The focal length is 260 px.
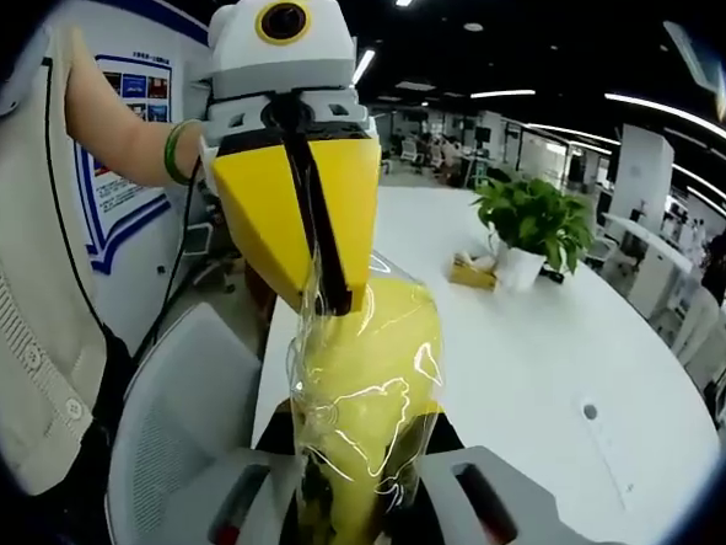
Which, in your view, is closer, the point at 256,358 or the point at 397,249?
the point at 256,358

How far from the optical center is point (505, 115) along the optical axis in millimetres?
4449

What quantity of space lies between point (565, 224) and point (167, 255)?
235.6cm

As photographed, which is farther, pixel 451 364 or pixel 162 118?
pixel 162 118

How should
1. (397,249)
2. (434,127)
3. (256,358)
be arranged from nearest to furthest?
(256,358)
(397,249)
(434,127)

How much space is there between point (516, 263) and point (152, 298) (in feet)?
7.06

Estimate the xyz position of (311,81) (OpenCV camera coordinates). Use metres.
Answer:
(-0.028, -0.104, 0.111)

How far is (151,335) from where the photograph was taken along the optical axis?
140.2 cm

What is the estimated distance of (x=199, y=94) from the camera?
1677 mm

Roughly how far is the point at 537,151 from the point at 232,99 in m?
6.41

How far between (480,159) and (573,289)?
545.2 centimetres

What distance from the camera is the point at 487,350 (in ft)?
1.55

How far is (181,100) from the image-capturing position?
144.8 cm

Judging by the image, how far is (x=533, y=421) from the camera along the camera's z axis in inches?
12.49

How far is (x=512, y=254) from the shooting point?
61.0cm

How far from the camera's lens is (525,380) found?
0.40 metres

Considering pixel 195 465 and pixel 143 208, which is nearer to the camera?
pixel 195 465

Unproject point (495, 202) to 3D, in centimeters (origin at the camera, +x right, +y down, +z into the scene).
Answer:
(35.3, -18.6, 60.8)

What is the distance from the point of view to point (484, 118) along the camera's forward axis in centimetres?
474.6

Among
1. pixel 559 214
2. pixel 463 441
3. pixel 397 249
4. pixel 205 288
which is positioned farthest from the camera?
pixel 205 288

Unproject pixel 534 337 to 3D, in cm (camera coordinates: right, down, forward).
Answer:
(40.0, 15.1, 49.4)

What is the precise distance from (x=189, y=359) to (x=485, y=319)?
59.8 centimetres

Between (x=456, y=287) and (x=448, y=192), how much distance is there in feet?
3.99
